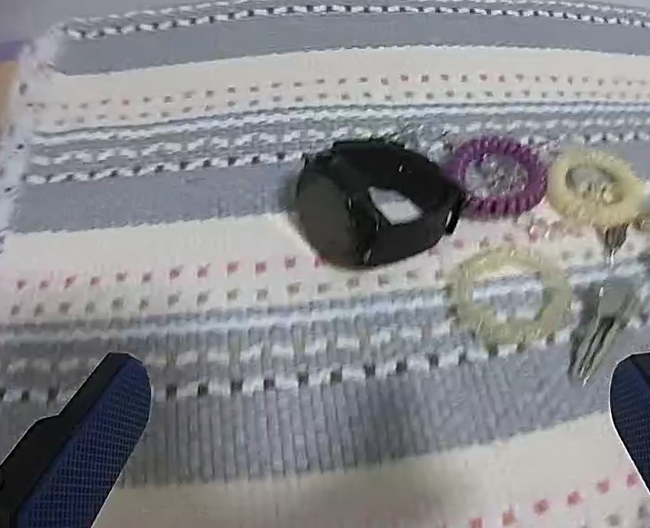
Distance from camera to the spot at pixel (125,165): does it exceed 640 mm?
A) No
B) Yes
A)
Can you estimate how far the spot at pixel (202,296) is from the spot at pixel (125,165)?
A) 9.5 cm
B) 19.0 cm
A)
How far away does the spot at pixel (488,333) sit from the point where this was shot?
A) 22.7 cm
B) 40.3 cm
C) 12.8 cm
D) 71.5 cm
A)
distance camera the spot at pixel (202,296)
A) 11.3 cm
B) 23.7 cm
B)
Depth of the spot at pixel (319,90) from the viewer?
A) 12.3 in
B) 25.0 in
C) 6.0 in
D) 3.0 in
A)
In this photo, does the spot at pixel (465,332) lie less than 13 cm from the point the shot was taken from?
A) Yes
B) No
B)
